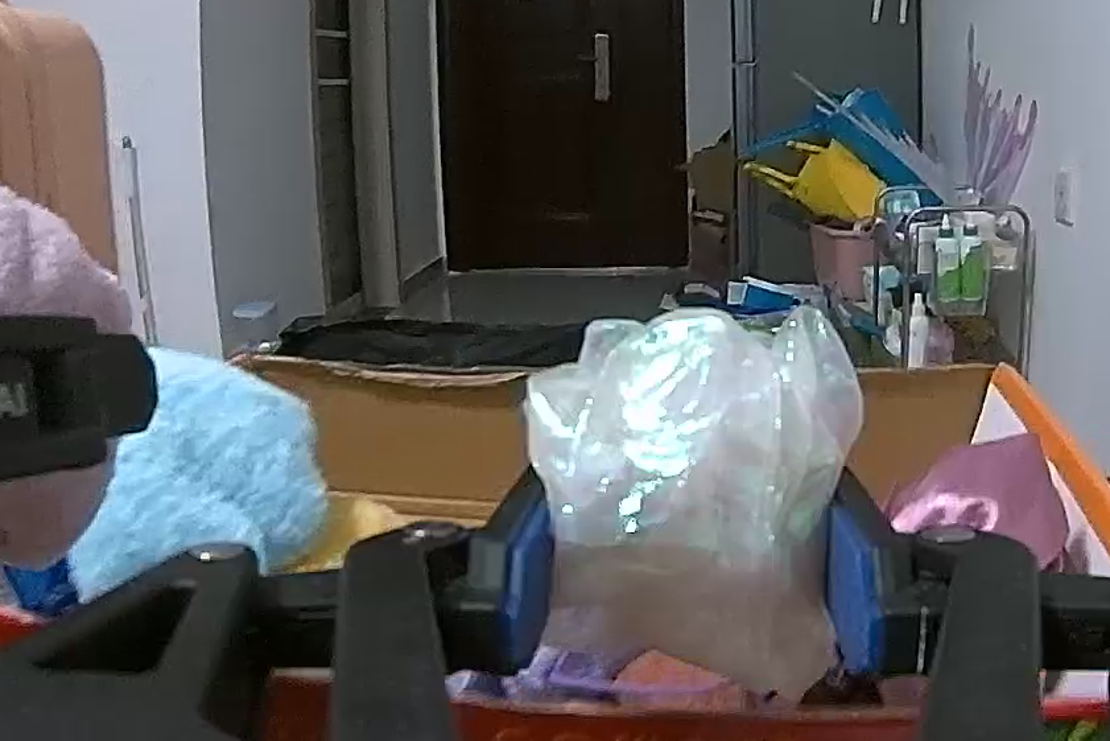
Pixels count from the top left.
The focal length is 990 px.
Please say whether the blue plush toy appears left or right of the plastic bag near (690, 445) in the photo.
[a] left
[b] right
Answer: a
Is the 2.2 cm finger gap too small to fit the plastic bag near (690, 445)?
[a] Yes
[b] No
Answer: a
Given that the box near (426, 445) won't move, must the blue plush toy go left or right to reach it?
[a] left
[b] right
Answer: b
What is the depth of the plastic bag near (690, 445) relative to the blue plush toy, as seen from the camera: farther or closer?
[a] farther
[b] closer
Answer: b
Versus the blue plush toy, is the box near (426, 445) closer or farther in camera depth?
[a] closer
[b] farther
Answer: b
